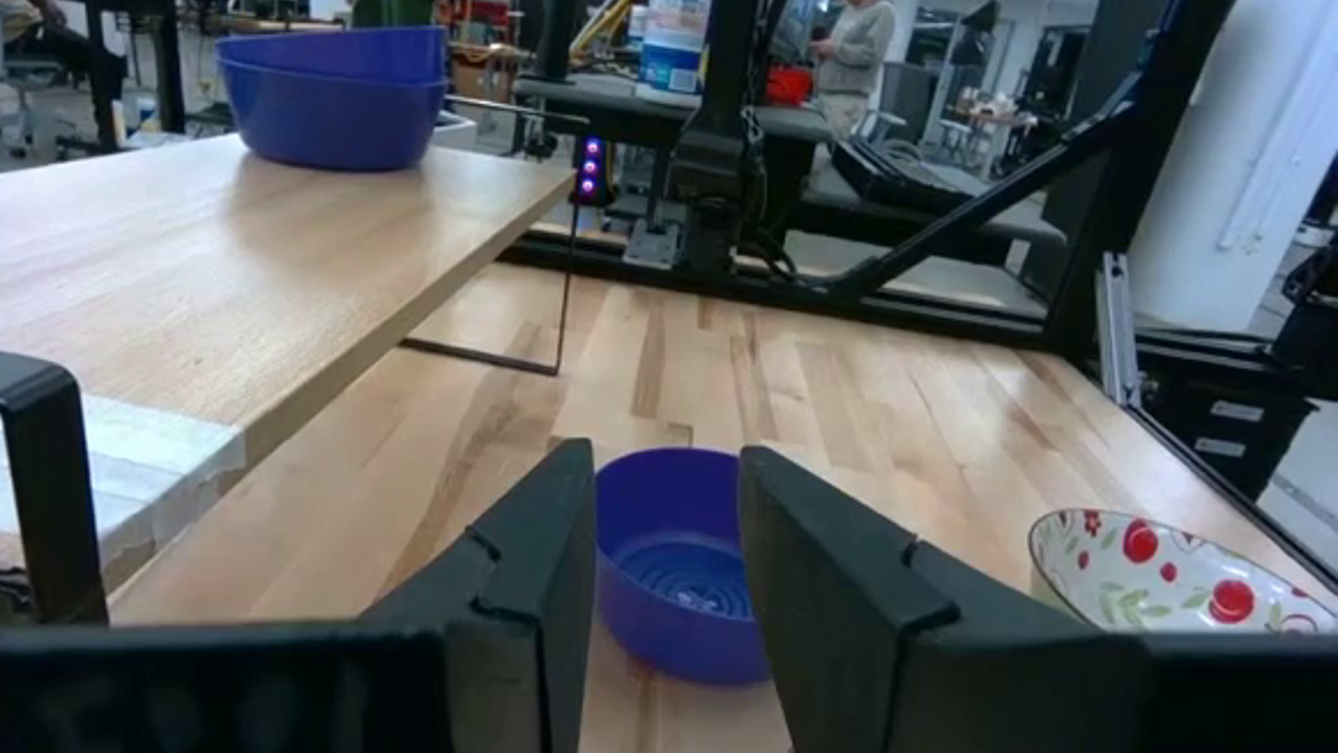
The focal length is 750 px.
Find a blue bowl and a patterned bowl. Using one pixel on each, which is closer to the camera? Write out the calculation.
Blue bowl: at (394, 54), depth ~ 40.8 cm
Patterned bowl: at (1131, 572), depth ~ 33.1 cm
Comparison: 33.1 < 40.8
Answer: patterned bowl
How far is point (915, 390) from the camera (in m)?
0.61
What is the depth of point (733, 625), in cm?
27.3
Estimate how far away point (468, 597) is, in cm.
6.3
